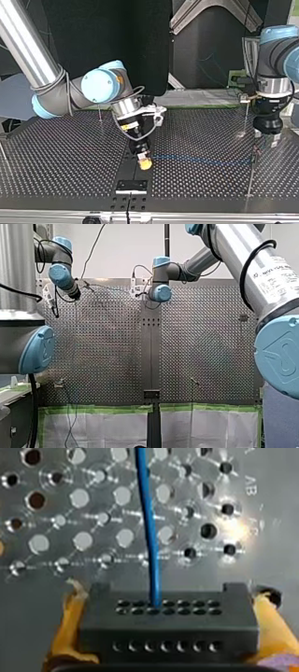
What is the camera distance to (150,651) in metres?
0.11

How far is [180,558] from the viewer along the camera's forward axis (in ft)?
0.78

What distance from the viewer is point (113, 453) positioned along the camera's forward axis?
0.23 m

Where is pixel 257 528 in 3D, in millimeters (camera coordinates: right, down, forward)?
(53, -15, 241)

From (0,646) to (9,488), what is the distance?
73 mm

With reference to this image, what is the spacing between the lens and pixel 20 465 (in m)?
0.22

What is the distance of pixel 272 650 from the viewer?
10.9cm

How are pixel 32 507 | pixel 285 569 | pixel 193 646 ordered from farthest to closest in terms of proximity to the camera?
pixel 285 569
pixel 32 507
pixel 193 646

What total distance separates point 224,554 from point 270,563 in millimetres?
24

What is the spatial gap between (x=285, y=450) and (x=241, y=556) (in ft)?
0.18

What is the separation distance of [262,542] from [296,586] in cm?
2.9

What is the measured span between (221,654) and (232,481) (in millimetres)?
143

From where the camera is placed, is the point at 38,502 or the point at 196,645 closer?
the point at 196,645

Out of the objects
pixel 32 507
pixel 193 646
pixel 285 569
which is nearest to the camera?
pixel 193 646

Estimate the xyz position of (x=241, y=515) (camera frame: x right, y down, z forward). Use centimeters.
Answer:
(4.5, -2.2, 23.9)

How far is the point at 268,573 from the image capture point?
245 mm

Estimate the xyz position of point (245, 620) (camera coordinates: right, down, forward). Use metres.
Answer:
(0.022, 0.013, 0.110)

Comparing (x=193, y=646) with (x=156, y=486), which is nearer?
(x=193, y=646)

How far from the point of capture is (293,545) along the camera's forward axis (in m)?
0.24

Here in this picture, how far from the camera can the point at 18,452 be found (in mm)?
221

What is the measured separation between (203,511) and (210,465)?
22 millimetres

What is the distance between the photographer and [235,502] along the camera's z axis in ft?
0.78

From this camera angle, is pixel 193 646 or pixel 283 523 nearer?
pixel 193 646
